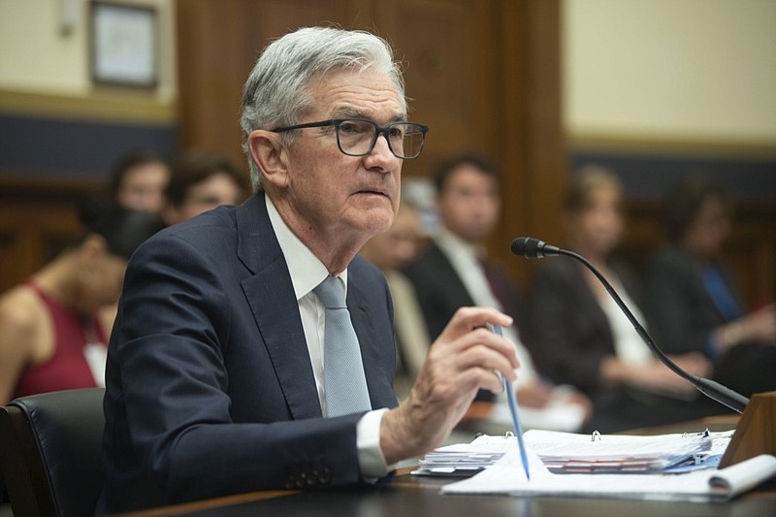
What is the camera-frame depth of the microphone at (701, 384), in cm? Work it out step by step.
Opposite edges: (522, 236), (748, 403)
Physical size across the view ~ 41.6 cm
Size in the image = sqrt((748 - 522)**2 + (403 - 236)**2) = 281 px
Focal length ~ 2150 px
Distance = focal length * physical size / size in the image = 2150 * 41.6 / 281 = 318.3 cm
